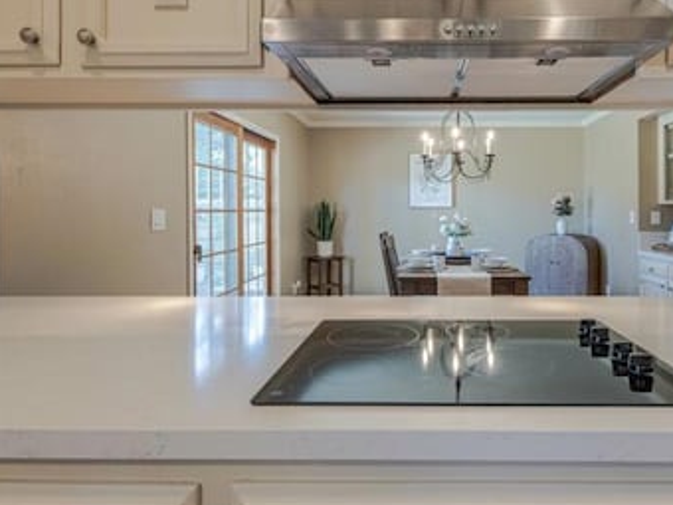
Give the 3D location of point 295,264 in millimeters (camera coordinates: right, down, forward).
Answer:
(-416, 121, 6724)

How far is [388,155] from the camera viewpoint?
7117 mm

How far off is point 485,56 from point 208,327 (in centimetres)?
90

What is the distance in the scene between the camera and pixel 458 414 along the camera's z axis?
0.82 m

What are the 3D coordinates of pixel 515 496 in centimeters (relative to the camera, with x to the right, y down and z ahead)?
(24, 32, 78)

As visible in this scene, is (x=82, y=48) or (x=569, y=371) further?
(x=82, y=48)

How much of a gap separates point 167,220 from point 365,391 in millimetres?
2564

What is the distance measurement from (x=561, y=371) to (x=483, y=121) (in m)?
6.06

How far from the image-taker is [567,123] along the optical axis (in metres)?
6.69

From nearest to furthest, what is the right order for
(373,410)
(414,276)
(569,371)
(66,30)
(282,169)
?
(373,410)
(569,371)
(66,30)
(414,276)
(282,169)

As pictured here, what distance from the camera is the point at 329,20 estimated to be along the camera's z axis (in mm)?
1008

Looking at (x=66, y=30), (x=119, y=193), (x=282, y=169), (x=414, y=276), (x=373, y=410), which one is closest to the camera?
(x=373, y=410)

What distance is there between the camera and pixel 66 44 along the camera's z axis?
1.24m

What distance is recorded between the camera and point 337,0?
3.66 feet

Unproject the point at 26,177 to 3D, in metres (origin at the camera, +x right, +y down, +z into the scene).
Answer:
(-1.29, -0.33, 2.67)

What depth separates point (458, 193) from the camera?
7008 mm

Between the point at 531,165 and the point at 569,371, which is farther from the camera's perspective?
the point at 531,165

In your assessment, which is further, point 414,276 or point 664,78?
point 414,276

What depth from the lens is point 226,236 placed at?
14.8ft

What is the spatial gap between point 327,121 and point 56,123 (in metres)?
4.55

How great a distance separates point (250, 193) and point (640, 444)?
4.69 metres

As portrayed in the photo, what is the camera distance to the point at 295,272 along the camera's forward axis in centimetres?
674

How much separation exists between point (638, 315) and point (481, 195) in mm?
5639
